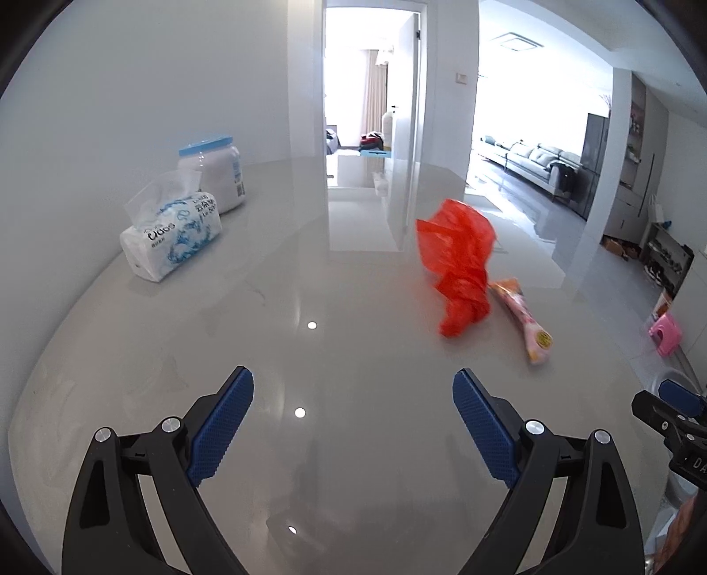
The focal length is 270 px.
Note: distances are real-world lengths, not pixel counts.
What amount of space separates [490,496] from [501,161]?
20.195ft

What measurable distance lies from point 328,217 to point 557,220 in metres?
3.622

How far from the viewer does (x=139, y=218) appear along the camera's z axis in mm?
288

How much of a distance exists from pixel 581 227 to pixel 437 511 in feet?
13.547

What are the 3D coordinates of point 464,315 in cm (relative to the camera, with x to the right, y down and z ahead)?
(10.4, 1.8, 24.2)

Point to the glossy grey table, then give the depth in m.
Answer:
(353, 442), 0.179 m

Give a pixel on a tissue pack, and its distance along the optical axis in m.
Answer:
[172,232], 0.324 m

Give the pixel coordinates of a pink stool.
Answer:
(665, 331)

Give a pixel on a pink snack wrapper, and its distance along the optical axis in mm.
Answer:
(528, 318), 238 mm

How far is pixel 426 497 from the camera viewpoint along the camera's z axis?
14.3 cm

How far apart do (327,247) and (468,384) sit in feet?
1.062

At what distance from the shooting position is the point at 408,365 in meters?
0.234

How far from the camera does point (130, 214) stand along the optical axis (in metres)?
0.268

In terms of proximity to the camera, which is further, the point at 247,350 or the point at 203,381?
the point at 247,350

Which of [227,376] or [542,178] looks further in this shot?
[542,178]

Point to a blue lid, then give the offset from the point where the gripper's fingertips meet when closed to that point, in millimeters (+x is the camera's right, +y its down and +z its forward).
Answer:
(207, 145), offset (-292, -335, 292)

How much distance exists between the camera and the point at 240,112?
140.2 cm

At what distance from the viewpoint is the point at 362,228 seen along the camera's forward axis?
0.446m

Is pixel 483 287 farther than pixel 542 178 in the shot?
No

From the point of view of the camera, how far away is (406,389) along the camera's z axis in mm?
214

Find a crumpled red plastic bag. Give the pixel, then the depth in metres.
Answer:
(461,261), 0.267 metres

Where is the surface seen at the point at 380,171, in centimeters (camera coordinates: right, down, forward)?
(8.0, -37.9, 76.4)

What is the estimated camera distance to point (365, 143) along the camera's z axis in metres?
3.541
